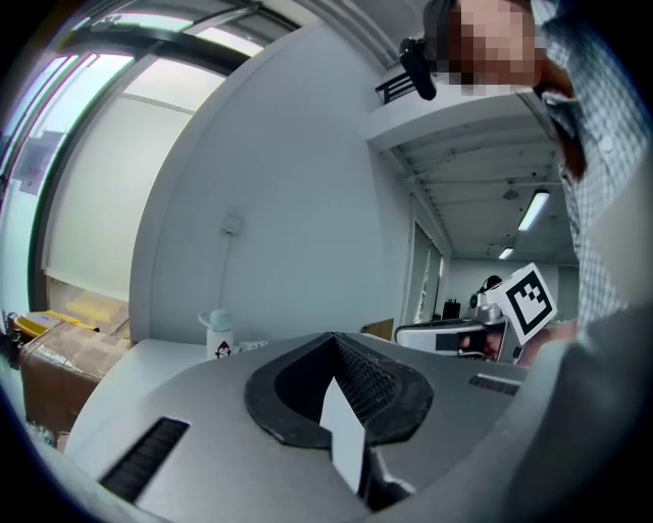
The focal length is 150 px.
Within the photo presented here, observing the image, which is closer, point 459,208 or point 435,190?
point 435,190

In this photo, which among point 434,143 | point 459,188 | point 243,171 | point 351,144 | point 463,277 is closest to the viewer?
point 243,171

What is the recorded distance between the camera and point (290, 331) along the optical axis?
2.539ft

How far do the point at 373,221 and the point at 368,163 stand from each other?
529mm

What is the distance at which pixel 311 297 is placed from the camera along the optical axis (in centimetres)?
86.7

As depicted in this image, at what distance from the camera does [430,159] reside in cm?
146.2

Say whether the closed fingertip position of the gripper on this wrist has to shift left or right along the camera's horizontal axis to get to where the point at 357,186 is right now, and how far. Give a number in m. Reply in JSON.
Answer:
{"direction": "right", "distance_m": 0.215}

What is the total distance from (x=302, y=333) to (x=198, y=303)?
21.83 inches

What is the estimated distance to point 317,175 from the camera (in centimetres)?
86.8

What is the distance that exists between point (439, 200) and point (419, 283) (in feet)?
5.131

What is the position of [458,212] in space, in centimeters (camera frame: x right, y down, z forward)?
(243.9, -87.7, 232.8)

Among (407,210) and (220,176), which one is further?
(407,210)

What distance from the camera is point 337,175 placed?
0.974 metres

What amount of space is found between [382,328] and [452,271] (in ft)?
14.887

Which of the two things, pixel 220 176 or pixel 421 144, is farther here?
pixel 421 144

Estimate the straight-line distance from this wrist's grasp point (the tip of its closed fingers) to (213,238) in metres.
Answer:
0.659

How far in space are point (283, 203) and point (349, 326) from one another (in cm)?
94.7

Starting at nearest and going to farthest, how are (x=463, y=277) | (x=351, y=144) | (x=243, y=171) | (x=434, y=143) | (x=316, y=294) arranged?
(x=243, y=171) → (x=316, y=294) → (x=351, y=144) → (x=434, y=143) → (x=463, y=277)

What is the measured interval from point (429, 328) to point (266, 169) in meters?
0.850

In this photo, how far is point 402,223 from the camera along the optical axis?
5.635 ft

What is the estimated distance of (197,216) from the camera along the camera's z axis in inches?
19.35

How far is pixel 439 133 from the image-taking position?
108.3cm

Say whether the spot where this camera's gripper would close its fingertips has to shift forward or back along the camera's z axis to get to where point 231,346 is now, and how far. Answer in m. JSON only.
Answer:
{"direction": "forward", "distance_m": 0.277}

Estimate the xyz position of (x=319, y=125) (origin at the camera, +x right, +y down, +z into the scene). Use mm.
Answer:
(-62, -924, 858)

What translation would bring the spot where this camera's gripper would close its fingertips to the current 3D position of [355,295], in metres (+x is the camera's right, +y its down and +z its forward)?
(0.193, 0.218, 1.019)

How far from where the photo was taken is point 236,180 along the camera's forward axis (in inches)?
22.84

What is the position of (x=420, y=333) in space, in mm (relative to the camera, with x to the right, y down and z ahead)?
(109, 88, 157)
